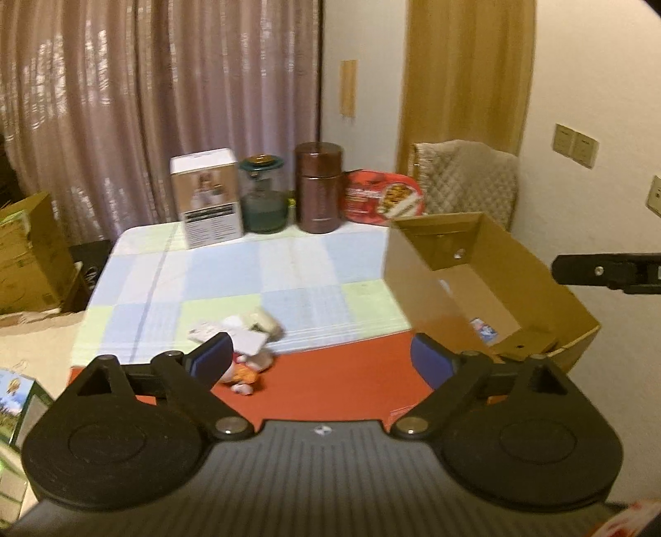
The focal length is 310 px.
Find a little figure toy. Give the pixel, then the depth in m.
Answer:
(248, 374), 0.372 m

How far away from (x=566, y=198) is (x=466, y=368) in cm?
99.5

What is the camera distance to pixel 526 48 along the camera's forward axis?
0.655 meters

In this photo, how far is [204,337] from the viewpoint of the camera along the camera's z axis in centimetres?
43.8

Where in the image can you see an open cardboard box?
[414, 281]

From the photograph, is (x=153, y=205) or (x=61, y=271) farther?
(x=153, y=205)

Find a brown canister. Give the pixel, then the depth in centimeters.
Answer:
(317, 188), 66.0 centimeters

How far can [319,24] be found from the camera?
44.83 inches

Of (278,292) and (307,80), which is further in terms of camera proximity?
(307,80)

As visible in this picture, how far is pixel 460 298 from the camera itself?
543 mm

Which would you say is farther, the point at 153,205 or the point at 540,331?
the point at 153,205

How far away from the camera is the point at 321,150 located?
633mm

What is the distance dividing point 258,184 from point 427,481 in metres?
0.651

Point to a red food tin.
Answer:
(383, 200)

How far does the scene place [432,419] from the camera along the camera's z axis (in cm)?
6.2

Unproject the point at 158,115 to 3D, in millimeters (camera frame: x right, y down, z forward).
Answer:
(-758, -681, 1162)

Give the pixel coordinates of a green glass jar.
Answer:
[264,196]

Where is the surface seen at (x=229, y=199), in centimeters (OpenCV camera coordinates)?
(-20.0, -13.5, 62.8)

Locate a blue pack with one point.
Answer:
(482,331)

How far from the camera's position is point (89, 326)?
1.450 feet

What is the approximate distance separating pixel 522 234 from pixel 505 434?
1.138 metres

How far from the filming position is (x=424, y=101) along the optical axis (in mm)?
713

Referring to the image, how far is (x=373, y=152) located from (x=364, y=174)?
279mm
